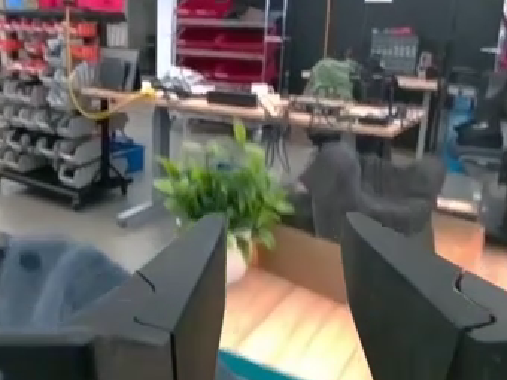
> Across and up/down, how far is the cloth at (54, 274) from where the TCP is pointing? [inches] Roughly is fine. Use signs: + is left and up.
[3, -2]
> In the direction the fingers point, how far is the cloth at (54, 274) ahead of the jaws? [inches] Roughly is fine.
3
